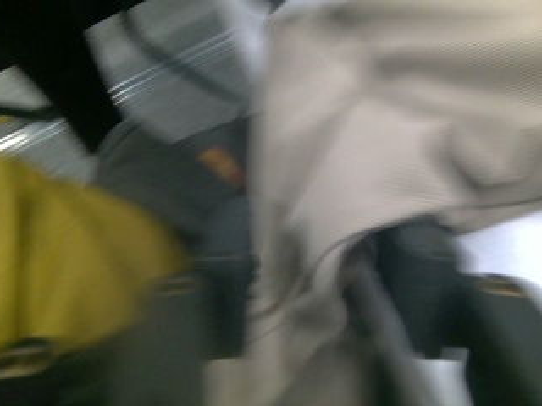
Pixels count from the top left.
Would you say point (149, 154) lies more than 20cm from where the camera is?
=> yes
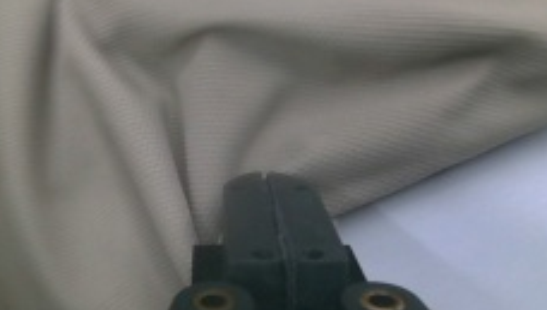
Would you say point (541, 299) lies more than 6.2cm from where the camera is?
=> yes
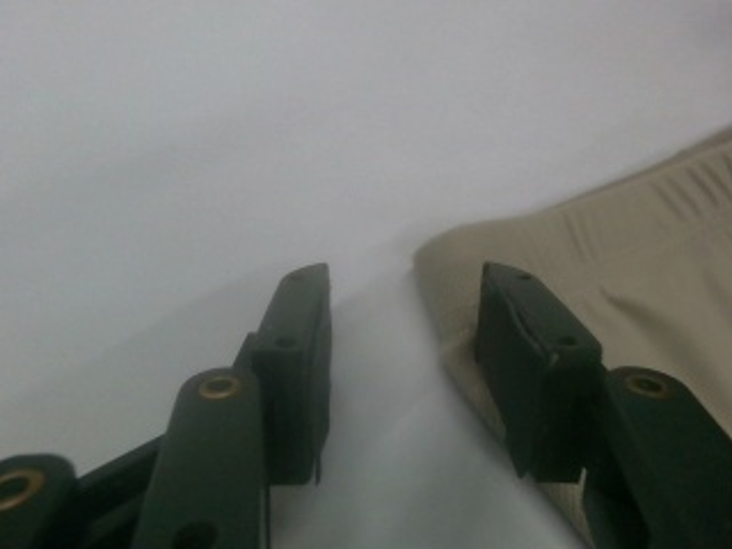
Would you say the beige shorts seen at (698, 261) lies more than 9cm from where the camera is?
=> yes
